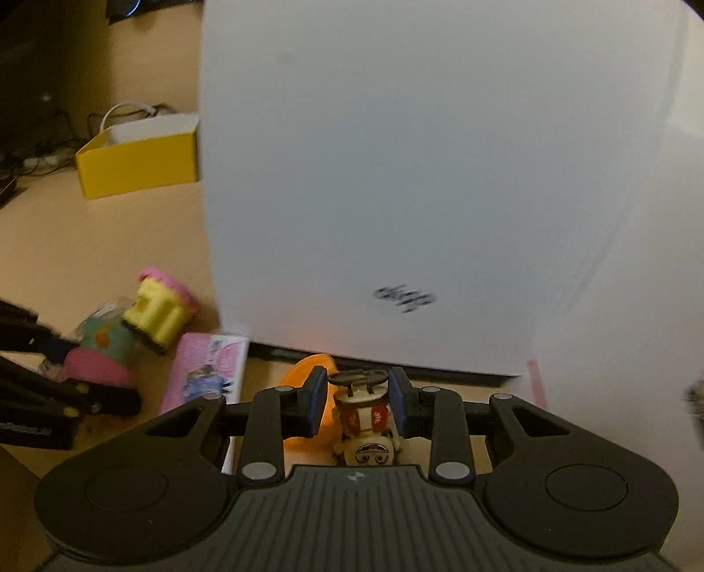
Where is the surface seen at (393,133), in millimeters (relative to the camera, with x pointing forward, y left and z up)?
(121, -14, 69)

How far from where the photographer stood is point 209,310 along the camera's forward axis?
0.224 metres

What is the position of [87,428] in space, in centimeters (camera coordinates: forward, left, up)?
(14.0, 16.3, -7.5)

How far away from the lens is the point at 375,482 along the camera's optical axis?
0.182 ft

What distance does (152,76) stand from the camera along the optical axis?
1.174 ft

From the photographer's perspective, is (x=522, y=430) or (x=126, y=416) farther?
(x=126, y=416)

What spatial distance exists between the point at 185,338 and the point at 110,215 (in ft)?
0.732

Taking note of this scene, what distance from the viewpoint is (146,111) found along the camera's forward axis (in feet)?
1.296

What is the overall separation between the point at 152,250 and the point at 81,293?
79mm

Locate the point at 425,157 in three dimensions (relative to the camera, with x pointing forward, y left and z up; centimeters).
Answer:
(12.7, -2.8, 6.1)

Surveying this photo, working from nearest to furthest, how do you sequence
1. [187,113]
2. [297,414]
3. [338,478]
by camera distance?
[338,478], [297,414], [187,113]

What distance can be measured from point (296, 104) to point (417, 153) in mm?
54

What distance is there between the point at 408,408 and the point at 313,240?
94 mm

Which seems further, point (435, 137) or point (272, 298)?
point (272, 298)

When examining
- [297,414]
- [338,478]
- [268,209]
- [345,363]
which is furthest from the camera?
[345,363]

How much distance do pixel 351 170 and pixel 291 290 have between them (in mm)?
74

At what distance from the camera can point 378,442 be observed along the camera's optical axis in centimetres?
14.2

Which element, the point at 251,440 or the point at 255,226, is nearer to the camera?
the point at 251,440

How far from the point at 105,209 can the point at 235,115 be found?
30.2 centimetres

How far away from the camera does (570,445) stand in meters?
0.058

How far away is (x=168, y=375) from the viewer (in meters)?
0.184

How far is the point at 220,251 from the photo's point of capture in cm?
15.9

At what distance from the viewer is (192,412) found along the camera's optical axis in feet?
0.261
